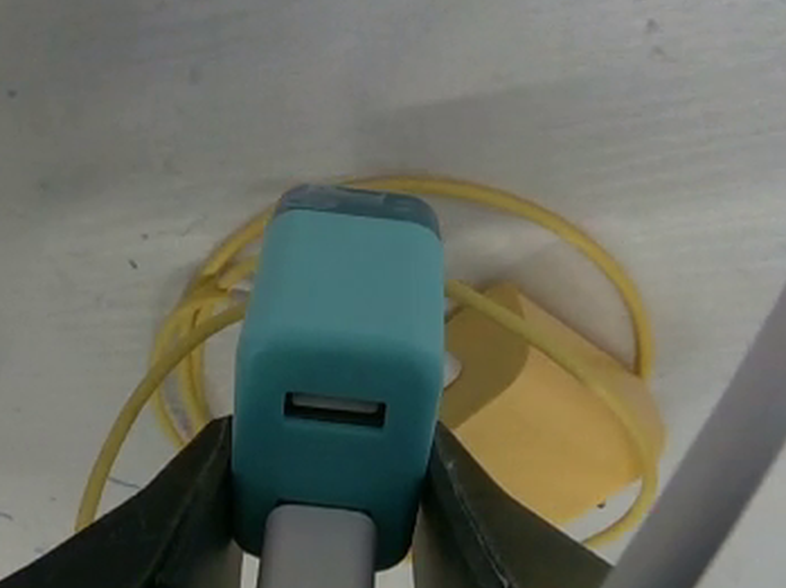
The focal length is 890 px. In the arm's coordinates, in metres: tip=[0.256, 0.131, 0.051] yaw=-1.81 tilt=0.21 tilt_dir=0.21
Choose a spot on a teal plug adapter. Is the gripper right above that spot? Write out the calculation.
Teal plug adapter: at (341, 366)
Where the gripper would land: (327, 436)
Gap right in the image: about 0.004 m
Gap up in the image: about 0.032 m
Image right, in the arm's axes = (cos(yaw), sin(yaw)) = (cos(-1.81), sin(-1.81)) = (-0.237, -0.972)
Image up, in the arm's axes = (-sin(yaw), cos(yaw)) = (0.972, -0.237)
Move = gap right * image right + gap up * image up = 0.004 * (-0.237, -0.972) + 0.032 * (0.972, -0.237) = (0.030, -0.011) m
New position = tip + move = (0.256, 0.131) + (0.030, -0.011) = (0.286, 0.120) m
Distance to move = sqrt(0.030^2 + (-0.011)^2) = 0.032 m
Lined up (within 0.02 m)? 0.032 >= 0.02, so no
